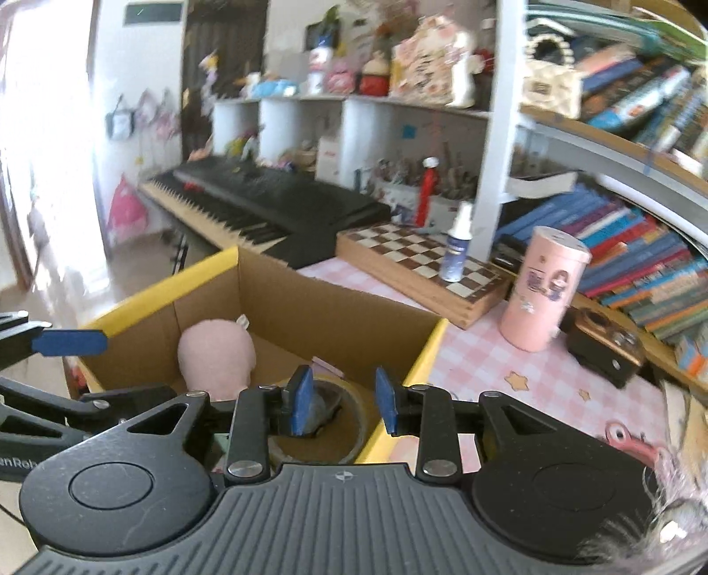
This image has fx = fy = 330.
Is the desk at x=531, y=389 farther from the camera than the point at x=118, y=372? Yes.
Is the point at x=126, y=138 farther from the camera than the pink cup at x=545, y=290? Yes.
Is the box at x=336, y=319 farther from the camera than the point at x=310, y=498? Yes.
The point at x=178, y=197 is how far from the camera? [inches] 34.1
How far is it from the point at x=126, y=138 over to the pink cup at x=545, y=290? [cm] 255.2
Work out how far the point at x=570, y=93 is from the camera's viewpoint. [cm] 34.9
